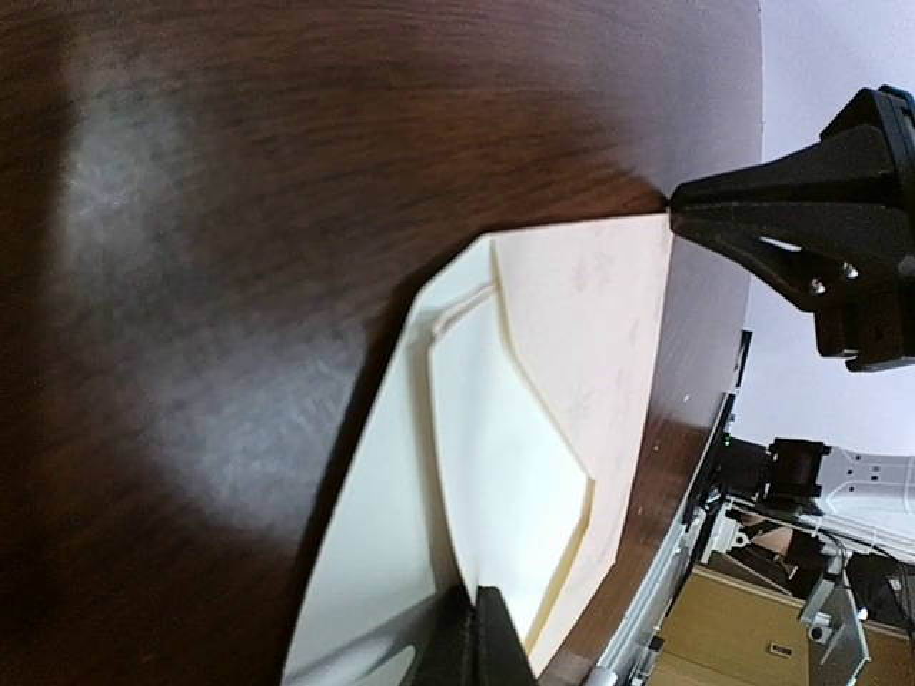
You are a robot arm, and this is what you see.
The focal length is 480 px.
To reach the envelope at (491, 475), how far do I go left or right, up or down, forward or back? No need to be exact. Right 0 cm; up 3 cm; forward 1 cm.
